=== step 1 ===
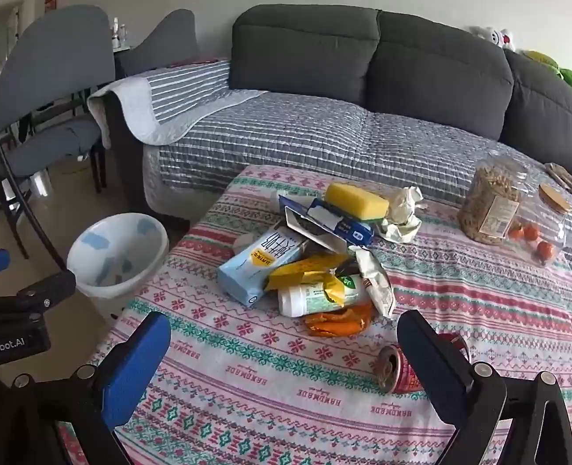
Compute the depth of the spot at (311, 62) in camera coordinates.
approx. 85.9 centimetres
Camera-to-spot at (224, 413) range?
approx. 19.9 centimetres
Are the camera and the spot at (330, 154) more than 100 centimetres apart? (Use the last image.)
no
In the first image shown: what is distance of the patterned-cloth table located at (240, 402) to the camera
approx. 20.9 centimetres
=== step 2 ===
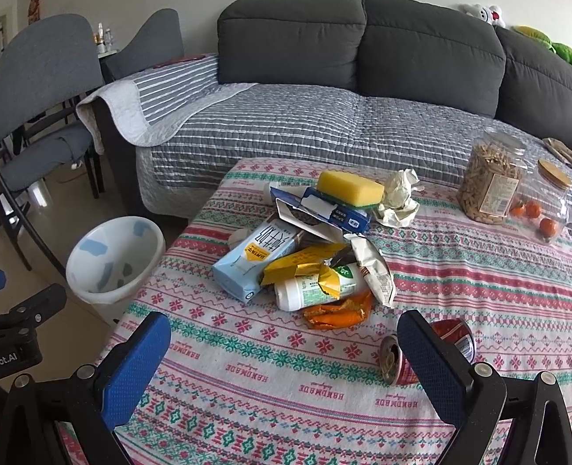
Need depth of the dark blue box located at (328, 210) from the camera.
approx. 33.9 centimetres
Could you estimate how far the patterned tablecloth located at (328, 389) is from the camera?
approx. 21.6 centimetres
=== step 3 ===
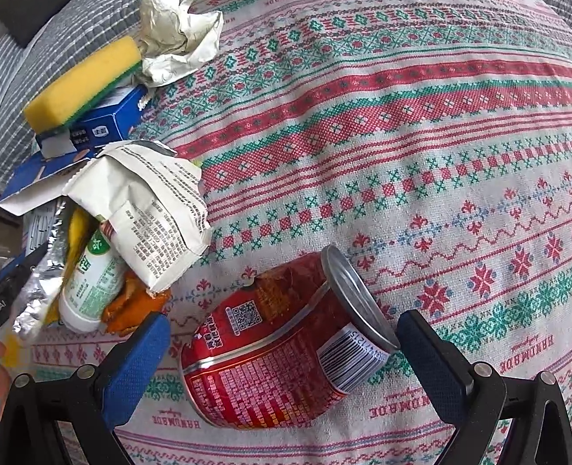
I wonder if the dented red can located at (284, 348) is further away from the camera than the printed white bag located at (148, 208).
no
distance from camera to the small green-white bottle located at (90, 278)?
approx. 13.1 centimetres
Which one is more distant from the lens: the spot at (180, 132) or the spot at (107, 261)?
the spot at (180, 132)
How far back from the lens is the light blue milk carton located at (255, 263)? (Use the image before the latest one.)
approx. 29.4 centimetres
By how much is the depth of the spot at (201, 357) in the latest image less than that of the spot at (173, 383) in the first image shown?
11.6 centimetres
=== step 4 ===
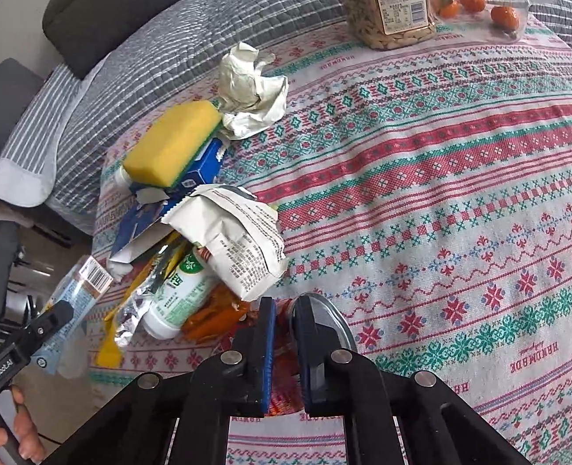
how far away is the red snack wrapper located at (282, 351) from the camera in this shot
approx. 11.0 centimetres
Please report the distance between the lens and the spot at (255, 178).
approx. 24.0 centimetres
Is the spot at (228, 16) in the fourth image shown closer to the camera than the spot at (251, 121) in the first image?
yes
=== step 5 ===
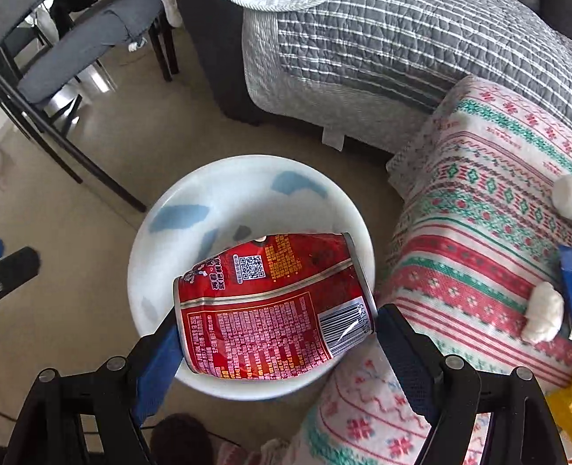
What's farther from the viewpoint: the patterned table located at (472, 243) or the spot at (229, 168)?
the spot at (229, 168)
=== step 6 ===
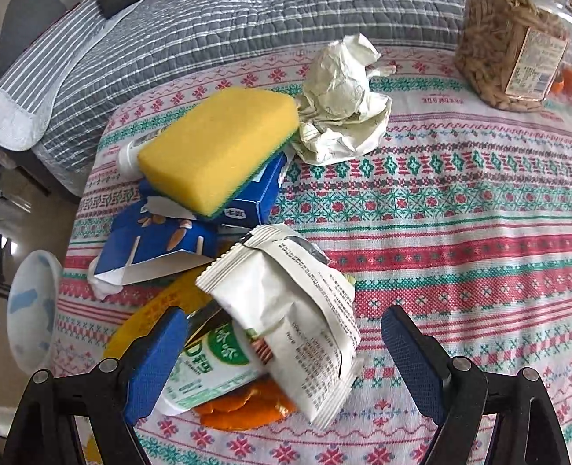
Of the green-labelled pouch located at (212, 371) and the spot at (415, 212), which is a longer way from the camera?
the spot at (415, 212)
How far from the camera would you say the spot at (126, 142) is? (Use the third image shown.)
approx. 14.6 centimetres
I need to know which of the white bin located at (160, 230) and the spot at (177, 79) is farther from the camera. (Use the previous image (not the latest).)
the spot at (177, 79)
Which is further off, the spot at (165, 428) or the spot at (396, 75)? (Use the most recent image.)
the spot at (396, 75)
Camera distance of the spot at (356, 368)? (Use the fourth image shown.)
approx. 7.2 centimetres
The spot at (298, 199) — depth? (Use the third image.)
approx. 14.2 centimetres
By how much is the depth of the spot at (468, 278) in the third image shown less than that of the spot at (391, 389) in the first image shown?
9.3 centimetres
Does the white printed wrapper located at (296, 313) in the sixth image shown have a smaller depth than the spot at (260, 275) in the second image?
yes
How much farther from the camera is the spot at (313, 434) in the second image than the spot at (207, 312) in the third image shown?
3.8 centimetres
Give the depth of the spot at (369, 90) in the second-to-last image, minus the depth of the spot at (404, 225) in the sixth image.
18.6 centimetres
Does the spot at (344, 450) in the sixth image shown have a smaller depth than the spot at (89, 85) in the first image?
yes
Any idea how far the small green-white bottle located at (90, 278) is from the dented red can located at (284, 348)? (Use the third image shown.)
approx. 12.4 centimetres
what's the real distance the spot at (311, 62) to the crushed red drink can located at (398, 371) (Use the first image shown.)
approx. 99.6 centimetres
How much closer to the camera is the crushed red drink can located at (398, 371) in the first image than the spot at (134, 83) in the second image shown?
39.2 centimetres
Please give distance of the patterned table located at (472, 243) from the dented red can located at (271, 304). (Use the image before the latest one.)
approx. 14.2 centimetres
